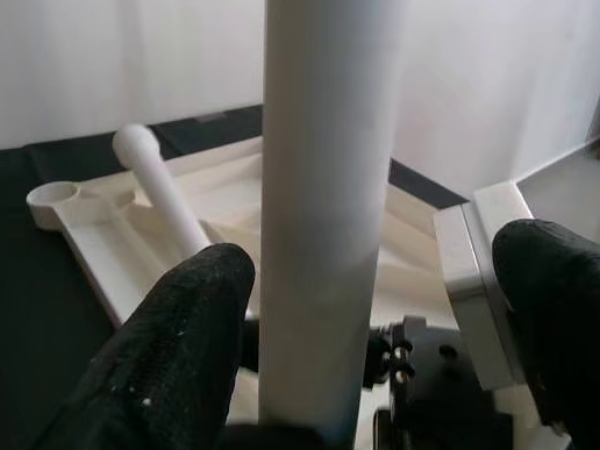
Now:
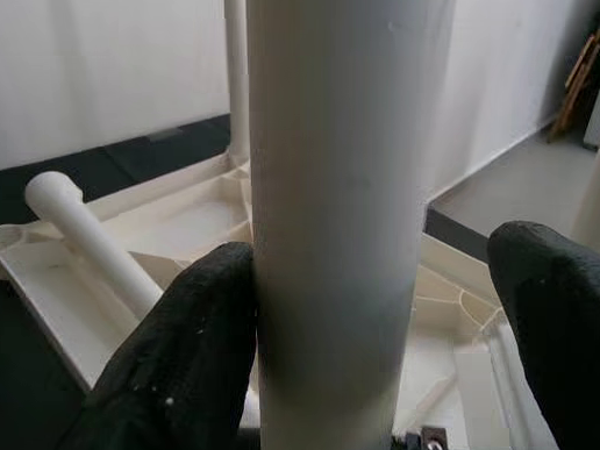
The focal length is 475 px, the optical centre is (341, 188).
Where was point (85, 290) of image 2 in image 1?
[127, 243]
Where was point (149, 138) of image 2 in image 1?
[197, 120]
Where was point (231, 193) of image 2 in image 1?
hidden
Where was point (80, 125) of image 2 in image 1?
[135, 103]
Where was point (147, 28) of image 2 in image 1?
[202, 15]
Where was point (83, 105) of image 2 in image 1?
[139, 84]
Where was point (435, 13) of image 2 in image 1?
moved
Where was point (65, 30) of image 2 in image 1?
[128, 13]
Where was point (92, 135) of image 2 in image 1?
[145, 114]
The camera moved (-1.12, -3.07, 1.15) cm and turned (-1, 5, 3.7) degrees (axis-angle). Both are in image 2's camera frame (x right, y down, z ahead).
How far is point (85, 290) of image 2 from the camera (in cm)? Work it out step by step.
Match in image 1: (127, 243)
Lens distortion: small
With the camera's turn undone = (127, 243) rotated by (1, -5, -3.7) degrees = (80, 253)
Parallax in y = 253 - 290 = -37 px
Pixels from centre = 253 - 188 = 65 px
Depth = (focal length · move down - pixels from centre · move ahead) / parallax = (475 · (-3.07) - 65 · 1.15) / (-37) = (-1458.25 - 74.75) / (-37) = -1533 / (-37) = 41.4 cm
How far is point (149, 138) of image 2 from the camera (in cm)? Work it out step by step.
Match in image 1: (197, 120)
Lens distortion: small
With the camera's turn undone = (197, 120) rotated by (1, -5, -3.7) degrees = (145, 120)
Parallax in y = 120 - 138 = -18 px
Pixels from centre = 120 - 188 = -68 px
Depth = (focal length · move down - pixels from centre · move ahead) / parallax = (475 · (-3.07) - (-68) · 1.15) / (-18) = (-1458.25 - (-78.2)) / (-18) = -1380.05 / (-18) = 76.7 cm
